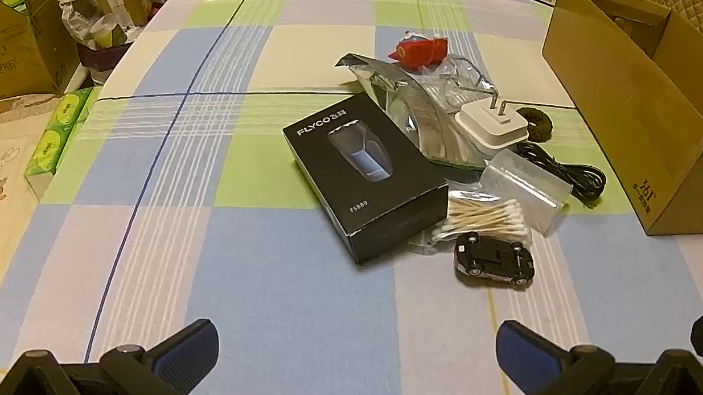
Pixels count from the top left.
Planning a pinch grasp on the black carton located at (376, 186): how wide is it?
[A] 3.2 inches [B] 1.5 inches [C] 0.7 inches [D] 6.7 inches
Answer: A
how far the black carton located at (376, 186) from the cardboard box located at (699, 151)
[A] 10.6 inches [B] 20.9 inches
Answer: A
